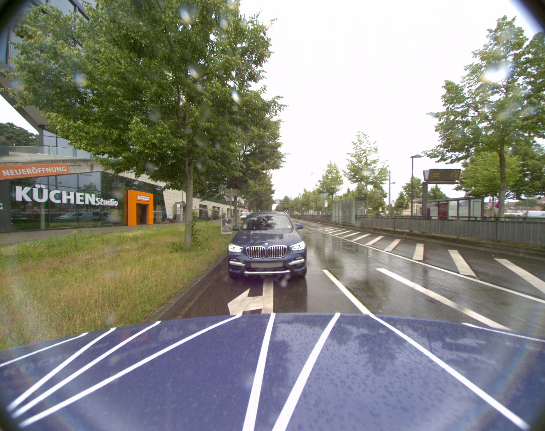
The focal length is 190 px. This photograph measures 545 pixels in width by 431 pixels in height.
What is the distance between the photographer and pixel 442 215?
22762 millimetres

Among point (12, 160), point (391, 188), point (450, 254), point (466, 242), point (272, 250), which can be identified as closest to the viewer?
point (272, 250)

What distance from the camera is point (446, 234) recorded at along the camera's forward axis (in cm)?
893

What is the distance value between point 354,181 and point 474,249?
33.2 ft

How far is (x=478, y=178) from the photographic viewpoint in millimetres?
17943

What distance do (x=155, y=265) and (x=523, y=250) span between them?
1145 centimetres

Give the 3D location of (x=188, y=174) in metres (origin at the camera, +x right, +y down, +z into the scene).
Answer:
(-3.01, -1.53, 6.73)

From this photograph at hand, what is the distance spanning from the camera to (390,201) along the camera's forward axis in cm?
3222

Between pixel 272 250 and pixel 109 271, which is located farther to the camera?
pixel 109 271

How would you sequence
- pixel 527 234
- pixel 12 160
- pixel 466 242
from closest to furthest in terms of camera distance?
1. pixel 527 234
2. pixel 466 242
3. pixel 12 160

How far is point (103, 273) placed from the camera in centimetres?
439

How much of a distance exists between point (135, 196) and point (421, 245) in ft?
87.5

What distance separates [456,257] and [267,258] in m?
7.60

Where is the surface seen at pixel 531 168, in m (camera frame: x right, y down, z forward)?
(30.51, -5.84, 22.65)

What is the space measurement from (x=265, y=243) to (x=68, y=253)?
7569 mm

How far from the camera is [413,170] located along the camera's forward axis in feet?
36.4

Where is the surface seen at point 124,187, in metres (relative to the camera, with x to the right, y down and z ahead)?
(-28.47, -5.79, 36.62)

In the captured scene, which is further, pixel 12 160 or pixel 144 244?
pixel 12 160

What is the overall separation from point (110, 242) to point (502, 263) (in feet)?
47.5

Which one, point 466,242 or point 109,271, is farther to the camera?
point 466,242

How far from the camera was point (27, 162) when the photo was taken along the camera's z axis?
521 inches

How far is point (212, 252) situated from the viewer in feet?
23.4

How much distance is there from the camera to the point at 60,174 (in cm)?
1474
